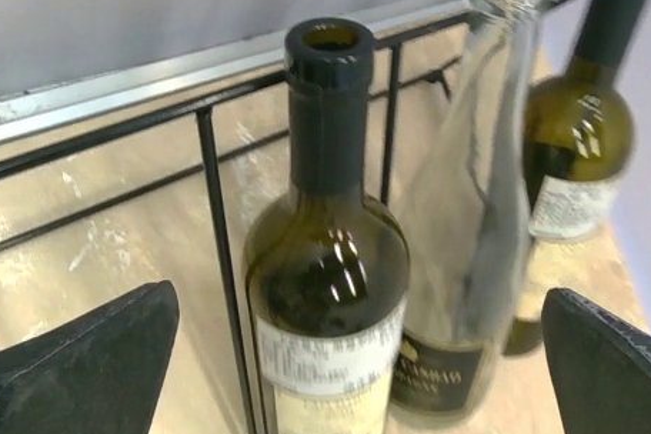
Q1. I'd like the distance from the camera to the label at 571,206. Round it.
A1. Approximately 35 cm

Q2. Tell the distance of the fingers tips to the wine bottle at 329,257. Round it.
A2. Approximately 10 cm

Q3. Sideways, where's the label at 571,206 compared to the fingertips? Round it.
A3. Right 11 cm

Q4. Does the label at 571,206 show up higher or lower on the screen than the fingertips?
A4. Higher

